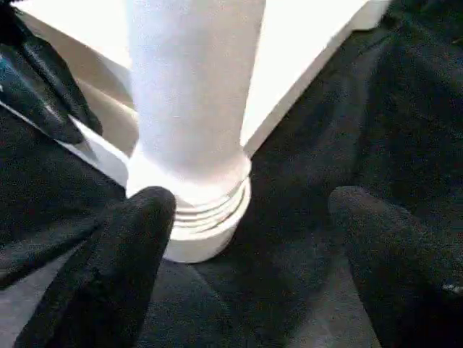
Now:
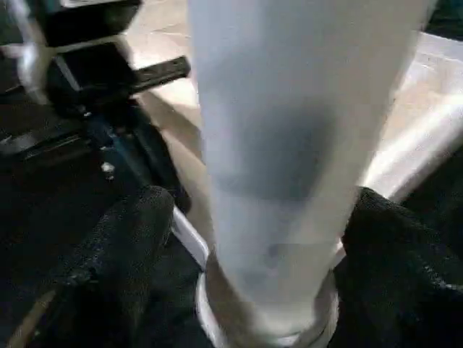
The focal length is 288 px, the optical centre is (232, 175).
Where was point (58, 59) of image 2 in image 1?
out of view
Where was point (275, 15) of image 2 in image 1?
out of view
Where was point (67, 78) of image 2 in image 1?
out of view
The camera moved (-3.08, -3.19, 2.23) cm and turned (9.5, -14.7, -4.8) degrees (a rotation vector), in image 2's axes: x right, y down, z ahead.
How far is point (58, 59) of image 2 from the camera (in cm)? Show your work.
In image 1: out of view, so can't triangulate
Estimated depth ~ 17.0 cm
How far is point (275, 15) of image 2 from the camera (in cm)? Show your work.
In image 1: out of view, so can't triangulate
Estimated depth ~ 3.9 cm
